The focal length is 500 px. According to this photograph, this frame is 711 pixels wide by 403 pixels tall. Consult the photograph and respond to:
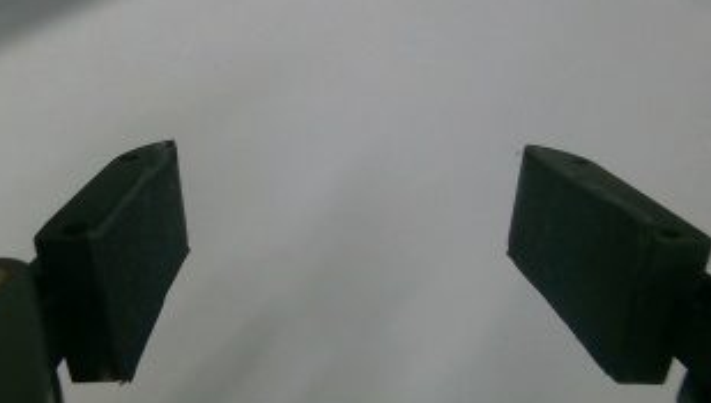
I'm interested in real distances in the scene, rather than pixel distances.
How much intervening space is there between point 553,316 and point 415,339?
0.158ft

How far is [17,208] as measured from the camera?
155 millimetres

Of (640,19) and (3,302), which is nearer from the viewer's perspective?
(3,302)

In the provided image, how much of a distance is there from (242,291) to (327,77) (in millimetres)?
95

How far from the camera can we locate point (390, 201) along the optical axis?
18.1 centimetres

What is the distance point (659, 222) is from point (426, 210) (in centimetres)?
10.5

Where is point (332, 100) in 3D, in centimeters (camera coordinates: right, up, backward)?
(-0.9, 4.0, -19.8)

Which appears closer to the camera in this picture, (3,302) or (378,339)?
(3,302)

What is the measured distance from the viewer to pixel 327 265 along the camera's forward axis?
165 millimetres

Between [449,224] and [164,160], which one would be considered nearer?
[164,160]

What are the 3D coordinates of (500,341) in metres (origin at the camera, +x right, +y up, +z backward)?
(0.046, -0.045, -0.164)

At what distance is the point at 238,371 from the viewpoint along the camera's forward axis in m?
0.145

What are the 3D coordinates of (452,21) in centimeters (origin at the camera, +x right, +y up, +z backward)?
(4.4, 8.3, -23.2)

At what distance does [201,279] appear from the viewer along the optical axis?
0.156m

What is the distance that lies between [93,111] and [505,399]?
17.1 cm

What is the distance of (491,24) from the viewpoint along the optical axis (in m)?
0.235

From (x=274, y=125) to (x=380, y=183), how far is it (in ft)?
0.150

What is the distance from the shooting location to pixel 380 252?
171mm

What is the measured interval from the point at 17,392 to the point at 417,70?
190mm

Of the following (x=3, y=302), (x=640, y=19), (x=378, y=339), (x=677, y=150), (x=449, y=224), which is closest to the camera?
(x=3, y=302)

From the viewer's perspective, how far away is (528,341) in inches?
6.52

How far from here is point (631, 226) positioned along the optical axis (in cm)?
8.0

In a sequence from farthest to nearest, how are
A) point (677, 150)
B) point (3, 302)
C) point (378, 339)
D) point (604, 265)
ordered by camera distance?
point (677, 150) → point (378, 339) → point (604, 265) → point (3, 302)
